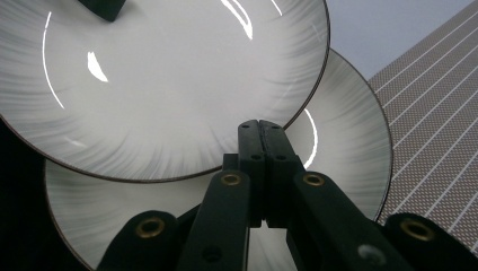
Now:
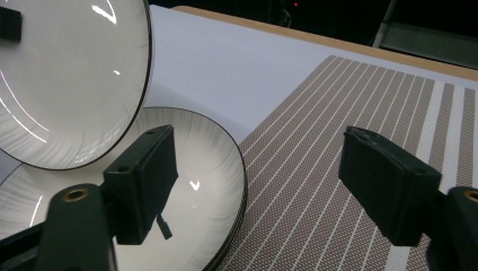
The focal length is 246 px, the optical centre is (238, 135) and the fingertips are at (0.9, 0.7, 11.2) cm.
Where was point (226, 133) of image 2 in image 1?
[358, 77]
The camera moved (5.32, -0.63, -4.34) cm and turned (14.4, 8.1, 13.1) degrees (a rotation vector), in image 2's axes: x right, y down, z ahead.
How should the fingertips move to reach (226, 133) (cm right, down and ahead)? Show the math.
Same point in image 1: (358, 77)
Lens distortion: small
With the camera's turn undone = (358, 77) rotated by (-14.4, -8.1, -13.1) degrees = (306, 121)
Parallax in x = 306 − 226 = 80 px
Pixels from centre = 306 − 238 = 68 px
Depth = (focal length × move right − pixels from centre × move ahead) / parallax = (246 × 5.32 − 68 × (-4.34)) / 80 = (1308.72 − (-295.12)) / 80 = 1603.84 / 80 = 20.0 cm
Right of the camera = (x − centre x) × depth / focal length = (226 − 238) × 20.0 / 246 = -1.0 cm
Down from the camera = (y − centre y) × depth / focal length = (133 − 135) × 20.0 / 246 = -0.2 cm
Offset = (right, down, depth) − fingertips = (-1.0, -0.2, 20.0) − (0.9, 0.7, 11.2) = (-1.9, -0.9, 8.8) cm
Between the fingers? no
